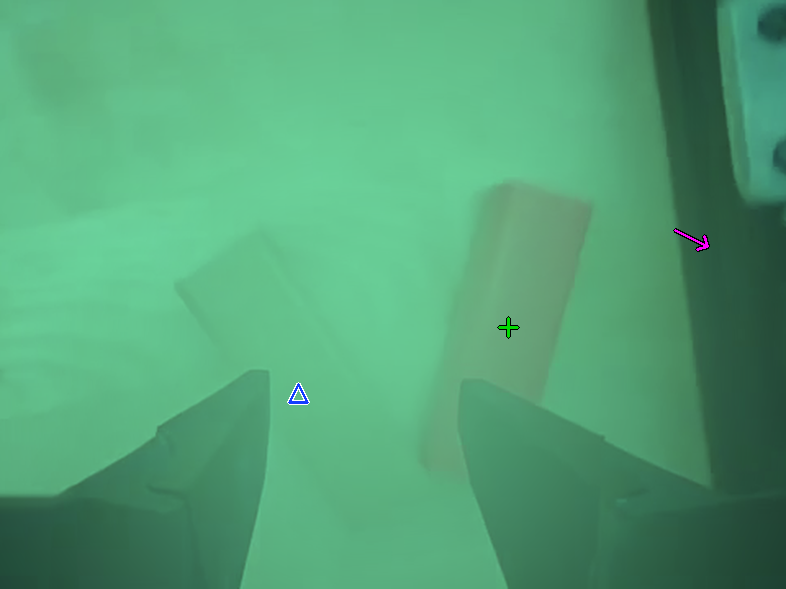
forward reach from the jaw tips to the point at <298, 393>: 2.6 centimetres
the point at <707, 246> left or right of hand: right
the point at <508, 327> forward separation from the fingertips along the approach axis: 2.5 centimetres
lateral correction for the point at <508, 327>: 3.7 centimetres to the right
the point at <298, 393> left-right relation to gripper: left
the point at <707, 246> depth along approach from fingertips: 3.8 centimetres
